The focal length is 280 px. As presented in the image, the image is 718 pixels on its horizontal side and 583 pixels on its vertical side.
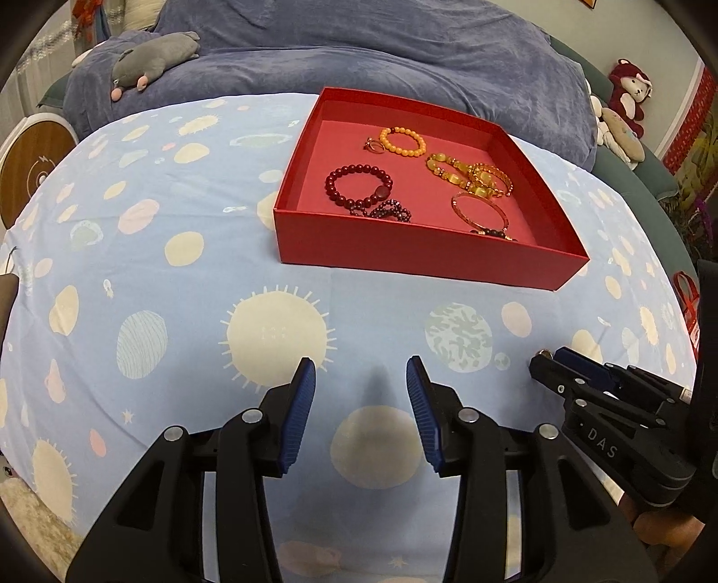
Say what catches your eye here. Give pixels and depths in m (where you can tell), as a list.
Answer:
- blue blanket [359,54]: 0.730 m
- thin bangle [479,211]
- grey plush animal [155,55]
- red box [418,256]: 0.176 m

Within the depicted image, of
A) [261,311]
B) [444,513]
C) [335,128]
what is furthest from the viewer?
[335,128]

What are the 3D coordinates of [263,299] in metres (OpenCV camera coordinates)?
(-0.061, 0.005, 0.169)

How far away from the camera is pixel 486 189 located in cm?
26.5

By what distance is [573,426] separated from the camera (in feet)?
0.303

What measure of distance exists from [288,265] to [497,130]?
33.3cm

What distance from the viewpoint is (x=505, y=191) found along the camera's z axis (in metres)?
0.281

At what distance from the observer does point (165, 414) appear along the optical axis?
0.119 metres

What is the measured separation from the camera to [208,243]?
185mm

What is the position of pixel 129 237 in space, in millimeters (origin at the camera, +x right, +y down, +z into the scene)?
(-202, -48, 177)

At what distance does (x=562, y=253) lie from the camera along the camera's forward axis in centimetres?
16.3

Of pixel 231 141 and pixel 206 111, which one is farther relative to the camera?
pixel 206 111

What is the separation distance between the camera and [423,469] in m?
0.127

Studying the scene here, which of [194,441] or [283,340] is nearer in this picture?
[194,441]

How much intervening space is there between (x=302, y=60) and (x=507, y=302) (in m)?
0.943

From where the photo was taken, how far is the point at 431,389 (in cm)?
9.4

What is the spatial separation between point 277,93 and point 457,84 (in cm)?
61.4

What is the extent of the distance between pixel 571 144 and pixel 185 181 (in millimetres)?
1292
